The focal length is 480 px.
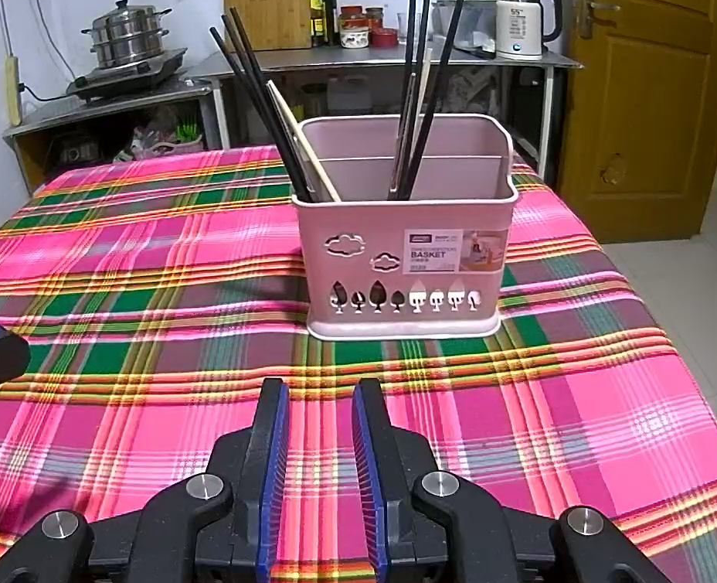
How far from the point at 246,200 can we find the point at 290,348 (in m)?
0.263

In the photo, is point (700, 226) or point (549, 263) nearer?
point (549, 263)

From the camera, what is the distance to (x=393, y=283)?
0.330m

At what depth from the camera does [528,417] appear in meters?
0.288

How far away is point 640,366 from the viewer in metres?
0.309

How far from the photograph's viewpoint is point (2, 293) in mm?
415

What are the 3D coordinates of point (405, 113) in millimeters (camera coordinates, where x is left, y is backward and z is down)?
(-32, -297, -116)

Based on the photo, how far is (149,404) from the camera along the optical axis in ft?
0.999

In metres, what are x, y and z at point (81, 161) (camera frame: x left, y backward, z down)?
(0.949, -1.399, -0.448)

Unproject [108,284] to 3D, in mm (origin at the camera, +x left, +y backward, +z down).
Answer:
(245, -423, -5)

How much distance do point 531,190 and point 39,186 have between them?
5.182 feet

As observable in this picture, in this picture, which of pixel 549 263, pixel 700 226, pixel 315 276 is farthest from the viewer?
pixel 700 226

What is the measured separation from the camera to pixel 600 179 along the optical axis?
5.128 ft

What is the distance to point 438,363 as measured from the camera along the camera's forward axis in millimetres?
329

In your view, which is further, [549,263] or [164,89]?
[164,89]

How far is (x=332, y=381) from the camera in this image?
1.052ft

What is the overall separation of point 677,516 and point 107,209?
0.675 m

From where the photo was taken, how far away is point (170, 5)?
1443 mm

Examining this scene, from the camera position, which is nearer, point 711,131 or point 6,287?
point 6,287

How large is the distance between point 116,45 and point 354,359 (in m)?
1.436

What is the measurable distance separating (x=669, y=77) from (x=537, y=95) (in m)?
0.544

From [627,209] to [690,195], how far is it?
0.369 meters

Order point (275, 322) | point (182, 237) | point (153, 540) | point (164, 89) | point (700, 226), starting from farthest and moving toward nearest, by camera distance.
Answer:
point (700, 226), point (164, 89), point (182, 237), point (275, 322), point (153, 540)
